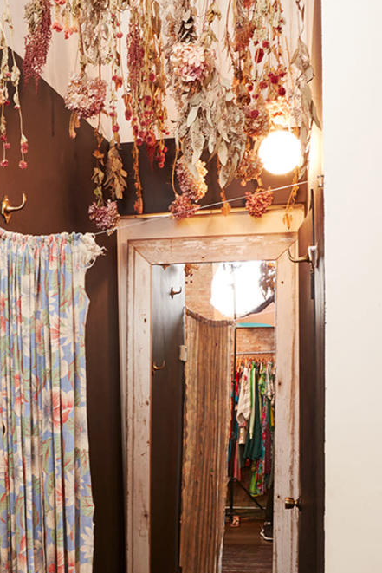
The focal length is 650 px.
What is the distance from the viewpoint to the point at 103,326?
299 centimetres

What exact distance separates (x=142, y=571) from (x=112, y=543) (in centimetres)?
29

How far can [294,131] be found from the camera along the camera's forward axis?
97.2 inches

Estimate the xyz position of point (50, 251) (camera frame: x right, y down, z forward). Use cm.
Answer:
(-39, -9, 178)

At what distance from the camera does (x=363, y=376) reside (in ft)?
5.19

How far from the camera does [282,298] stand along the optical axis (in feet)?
10.6

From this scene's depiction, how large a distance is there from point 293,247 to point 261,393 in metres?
0.73

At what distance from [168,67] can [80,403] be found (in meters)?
1.00

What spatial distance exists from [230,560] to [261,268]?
4.96 feet

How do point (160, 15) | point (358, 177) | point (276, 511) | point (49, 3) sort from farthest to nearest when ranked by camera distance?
point (276, 511) > point (160, 15) > point (49, 3) > point (358, 177)

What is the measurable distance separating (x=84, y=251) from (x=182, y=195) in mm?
661

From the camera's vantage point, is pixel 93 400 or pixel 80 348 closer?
pixel 80 348

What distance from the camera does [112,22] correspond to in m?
2.12

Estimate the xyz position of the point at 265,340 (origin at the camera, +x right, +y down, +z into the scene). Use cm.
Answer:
(36, 28, 326)

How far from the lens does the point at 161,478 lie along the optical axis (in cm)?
328

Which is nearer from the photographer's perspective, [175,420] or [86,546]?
[86,546]

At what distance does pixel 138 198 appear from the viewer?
3102 millimetres

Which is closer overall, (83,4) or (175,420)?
(83,4)

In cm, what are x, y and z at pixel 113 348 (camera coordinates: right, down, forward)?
(-39, 32, 319)

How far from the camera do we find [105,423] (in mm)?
2960

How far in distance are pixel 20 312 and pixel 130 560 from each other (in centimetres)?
196

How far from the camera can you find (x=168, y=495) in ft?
10.9

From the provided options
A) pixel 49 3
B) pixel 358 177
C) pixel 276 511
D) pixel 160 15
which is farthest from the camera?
pixel 276 511
